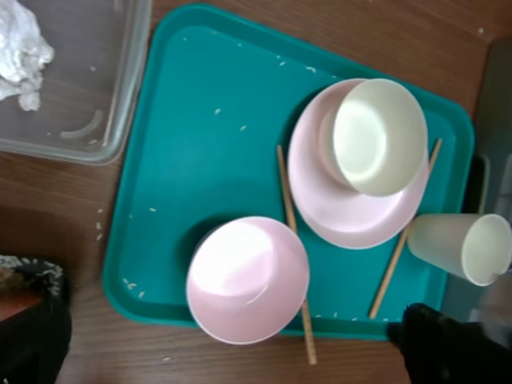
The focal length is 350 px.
Seen from the wrist camera, is moving the teal tray at x=237, y=76 toward the white bowl at x=374, y=129 a move to the right or to the left?

right

With a reach of 10 centimetres from the fingertips, would the gripper be unable to touch the small white cup at x=462, y=243 without moving the arm?

yes

To put the small white cup at x=462, y=243 at the white bowl at x=374, y=129, which way in the frame must it move? Answer with up or down.

up

On screen, is the small white cup at x=462, y=243 positioned down or up compared with the teal tray at x=237, y=76?

down

Quick check: if the gripper pushes 50 centimetres straight ahead, do the fingertips stop short of the teal tray at x=237, y=76?

no

fingertips short of the white bowl at x=374, y=129 after moving the gripper 50 centimetres forward?

no

